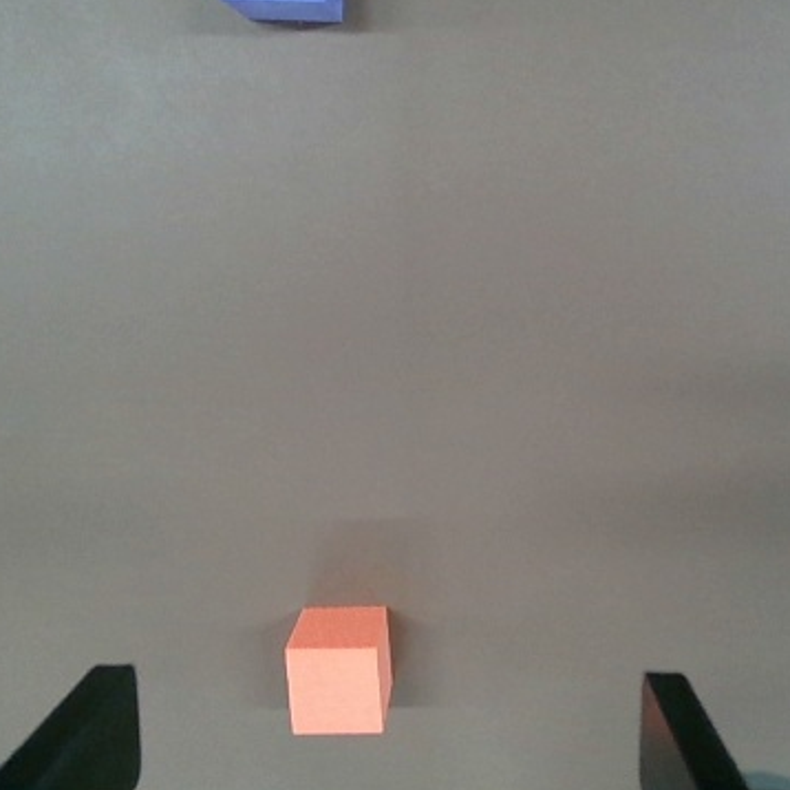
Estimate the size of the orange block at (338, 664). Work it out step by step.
Real span ≈ 8.1 cm
Endpoints: (338, 607), (338, 733)
Apparent span = 733 - 607 = 126 px
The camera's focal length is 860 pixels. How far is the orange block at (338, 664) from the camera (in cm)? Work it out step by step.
Depth = focal length · real span / apparent span = 860 · 8.1 / 126 = 55.3 cm
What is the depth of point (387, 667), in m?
0.591
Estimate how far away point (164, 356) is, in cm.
56.2
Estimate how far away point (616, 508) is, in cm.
57.8
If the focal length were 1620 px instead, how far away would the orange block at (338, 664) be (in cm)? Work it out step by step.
Depth = focal length · real span / apparent span = 1620 · 8.1 / 126 = 104.1 cm
